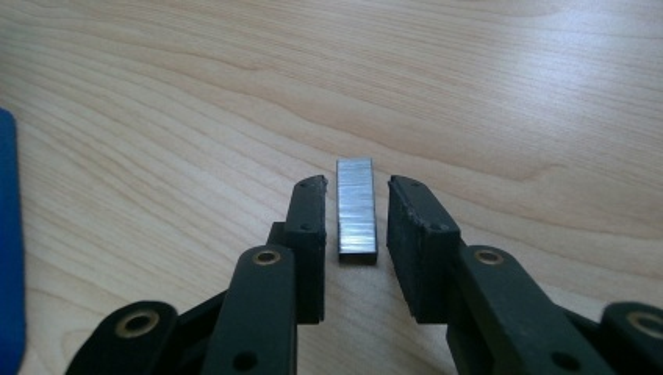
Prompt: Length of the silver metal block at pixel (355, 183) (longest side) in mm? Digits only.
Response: 37

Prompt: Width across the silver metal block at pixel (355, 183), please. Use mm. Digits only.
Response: 12

